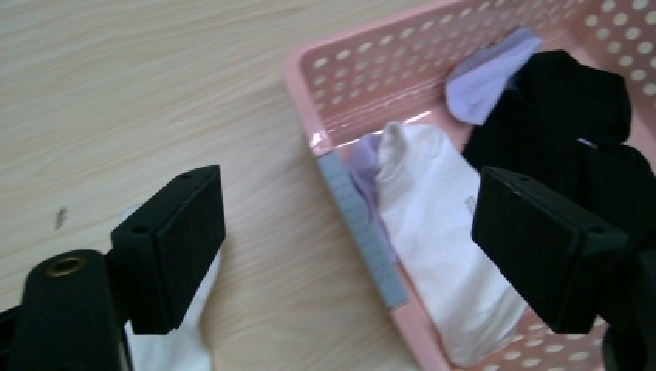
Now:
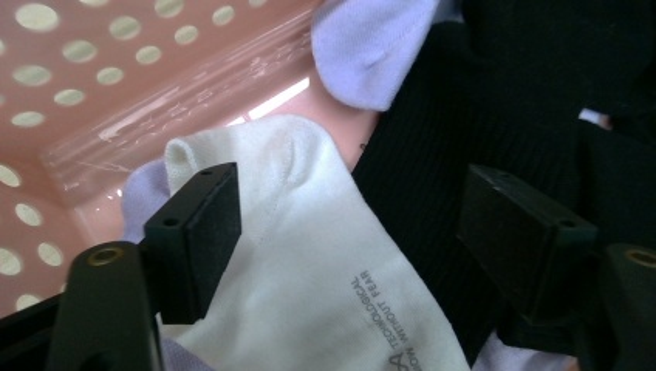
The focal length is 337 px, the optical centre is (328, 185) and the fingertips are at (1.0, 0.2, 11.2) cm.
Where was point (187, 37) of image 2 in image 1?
[389, 81]
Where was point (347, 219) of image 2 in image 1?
[459, 173]
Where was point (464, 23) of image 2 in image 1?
[519, 89]
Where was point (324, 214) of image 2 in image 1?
[447, 170]
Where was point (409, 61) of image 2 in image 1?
[493, 103]
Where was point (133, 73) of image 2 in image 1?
[363, 94]
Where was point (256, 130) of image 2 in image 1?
[412, 128]
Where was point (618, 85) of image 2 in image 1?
[599, 129]
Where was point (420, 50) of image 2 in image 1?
[498, 100]
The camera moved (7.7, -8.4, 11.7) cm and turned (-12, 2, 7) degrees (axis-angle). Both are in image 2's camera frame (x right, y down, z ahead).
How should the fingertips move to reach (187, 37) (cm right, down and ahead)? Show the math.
Same point in image 1: (389, 81)
Lens distortion: small
Corrected for the turn = (389, 81) rotated by (12, -2, -7) degrees = (363, -9)
Disparity in x = 363 - 187 = 176 px
Pixels from centre = 363 - 328 = 35 px
Depth = (focal length × move right - pixels from centre × move ahead) / disparity = (337 × 7.7 - 35 × 11.7) / 176 = (2594.9 - 409.5) / 176 = 2185.4 / 176 = 12.4 cm
Right of the camera = (x - centre x) × depth / focal length = (187 - 328) × 12.4 / 337 = -5.2 cm
Down from the camera = (y - centre y) × depth / focal length = (37 - 185) × 12.4 / 337 = -5.4 cm
From the fingertips = (right, down, depth) - fingertips = (-5.2, -5.4, 12.4) - (1.0, 0.2, 11.2) = (-6.2, -5.6, 1.2) cm
If I closed now, would that point be between the fingertips? no
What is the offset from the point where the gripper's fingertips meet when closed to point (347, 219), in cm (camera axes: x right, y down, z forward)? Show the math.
Same point in image 1: (459, 173)
Lens distortion: small
Corrected for the turn = (459, 173) rotated by (12, -2, -7) degrees = (443, 86)
Disparity in y = 86 - 219 = -133 px
Pixels from centre = 86 - 185 = -99 px
Depth = (focal length × move down - pixels from centre × move ahead) / disparity = (337 × (-8.4) - (-99) × 11.7) / (-133) = (-2830.8 - (-1158.3)) / (-133) = -1672.5 / (-133) = 12.6 cm
Right of the camera = (x - centre x) × depth / focal length = (347 - 328) × 12.6 / 337 = 0.7 cm
Down from the camera = (y - centre y) × depth / focal length = (219 - 185) × 12.6 / 337 = 1.3 cm
From the fingertips = (right, down, depth) - fingertips = (0.7, 1.3, 12.6) - (1.0, 0.2, 11.2) = (-0.3, 1.1, 1.4) cm
If I closed now, would that point be between the fingertips? maybe
